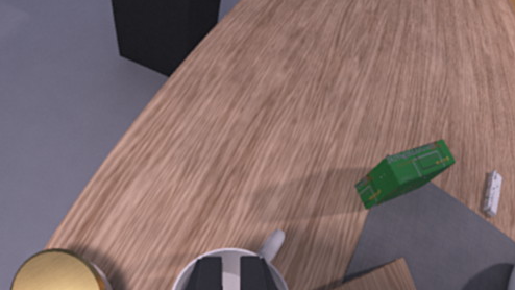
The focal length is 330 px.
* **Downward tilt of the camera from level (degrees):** 57
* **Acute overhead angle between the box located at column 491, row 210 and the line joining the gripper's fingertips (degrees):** 53
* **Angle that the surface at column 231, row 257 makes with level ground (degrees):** 86
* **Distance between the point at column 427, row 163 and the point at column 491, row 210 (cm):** 17.0
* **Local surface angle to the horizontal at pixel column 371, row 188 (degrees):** 90
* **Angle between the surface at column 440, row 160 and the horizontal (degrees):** 1
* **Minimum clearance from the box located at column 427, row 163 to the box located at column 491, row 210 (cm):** 11.1
